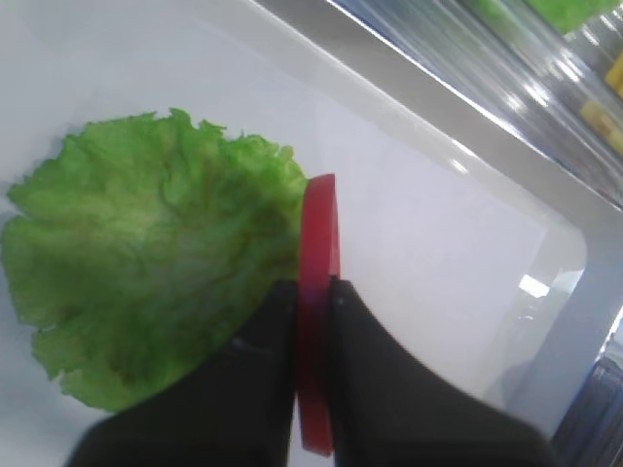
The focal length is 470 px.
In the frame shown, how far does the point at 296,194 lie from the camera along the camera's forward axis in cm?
19.5

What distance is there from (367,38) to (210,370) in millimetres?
164

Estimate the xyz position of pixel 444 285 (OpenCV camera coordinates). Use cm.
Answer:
(6.3, 3.3, 23.2)

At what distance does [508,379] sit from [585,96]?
0.458 ft

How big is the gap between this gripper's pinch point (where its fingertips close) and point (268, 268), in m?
0.07

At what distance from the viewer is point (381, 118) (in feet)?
0.73

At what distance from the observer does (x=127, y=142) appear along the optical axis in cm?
18.2

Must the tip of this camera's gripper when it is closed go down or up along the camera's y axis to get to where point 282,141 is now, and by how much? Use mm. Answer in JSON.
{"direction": "up", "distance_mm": 60}

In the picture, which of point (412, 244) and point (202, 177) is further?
point (412, 244)

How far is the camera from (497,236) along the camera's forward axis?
0.24 meters

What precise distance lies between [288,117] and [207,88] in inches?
1.45

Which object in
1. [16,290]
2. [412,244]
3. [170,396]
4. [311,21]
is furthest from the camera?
[412,244]

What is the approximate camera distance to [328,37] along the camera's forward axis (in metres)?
0.21

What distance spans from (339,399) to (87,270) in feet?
0.43

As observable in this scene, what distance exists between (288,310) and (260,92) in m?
0.14

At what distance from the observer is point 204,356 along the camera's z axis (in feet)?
0.62

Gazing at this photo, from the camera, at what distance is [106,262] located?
184mm

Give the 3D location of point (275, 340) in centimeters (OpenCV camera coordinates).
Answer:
(-0.7, 2.2, 8.6)

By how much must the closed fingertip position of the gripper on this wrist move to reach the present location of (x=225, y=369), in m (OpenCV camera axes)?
(-0.014, -0.001, -0.047)

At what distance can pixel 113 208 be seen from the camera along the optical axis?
0.601ft

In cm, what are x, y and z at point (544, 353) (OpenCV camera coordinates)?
(11.7, 6.8, 24.2)

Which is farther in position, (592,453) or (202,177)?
(592,453)

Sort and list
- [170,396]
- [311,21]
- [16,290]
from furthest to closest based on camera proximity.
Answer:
[311,21] > [16,290] > [170,396]

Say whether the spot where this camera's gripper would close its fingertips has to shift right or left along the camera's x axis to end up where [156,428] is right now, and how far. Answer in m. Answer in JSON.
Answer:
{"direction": "left", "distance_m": 0.018}

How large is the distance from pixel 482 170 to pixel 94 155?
17.3 centimetres

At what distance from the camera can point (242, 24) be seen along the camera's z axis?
0.21 metres

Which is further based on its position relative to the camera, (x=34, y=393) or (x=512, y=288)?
(x=512, y=288)
